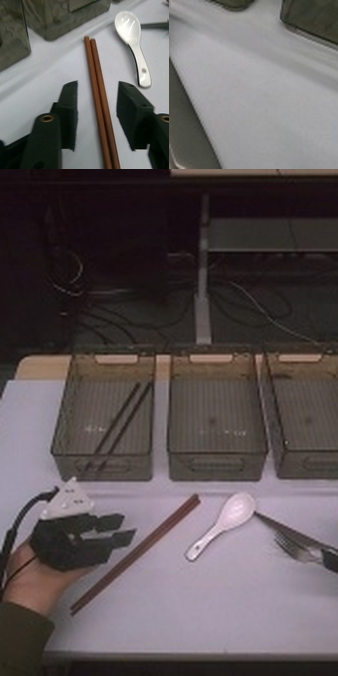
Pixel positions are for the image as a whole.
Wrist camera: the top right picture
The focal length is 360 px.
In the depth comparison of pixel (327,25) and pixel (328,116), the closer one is pixel (328,116).
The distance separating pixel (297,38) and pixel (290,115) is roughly 6.1cm.
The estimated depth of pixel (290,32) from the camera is 23.8cm.
